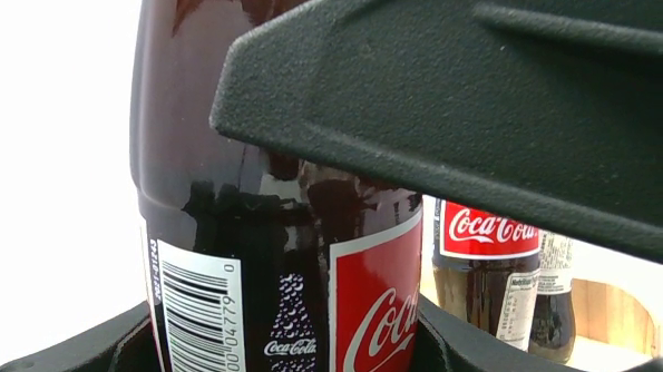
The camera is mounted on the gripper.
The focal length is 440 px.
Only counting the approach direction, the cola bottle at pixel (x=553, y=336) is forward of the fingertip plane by 6.4 cm.
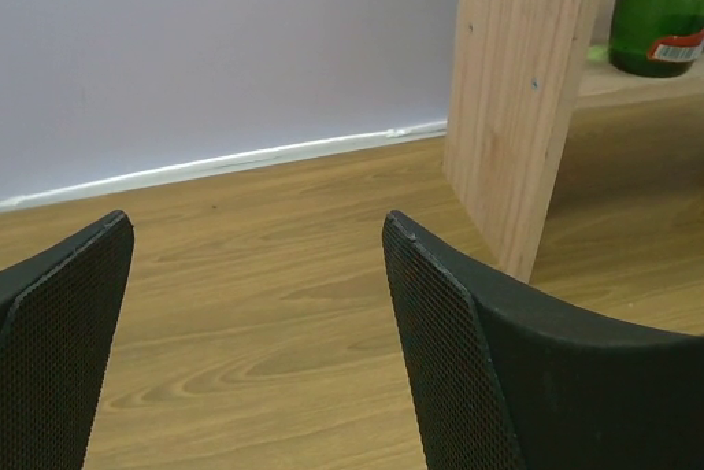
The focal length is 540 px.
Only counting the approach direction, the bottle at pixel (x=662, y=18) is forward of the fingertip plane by 24.7 cm.
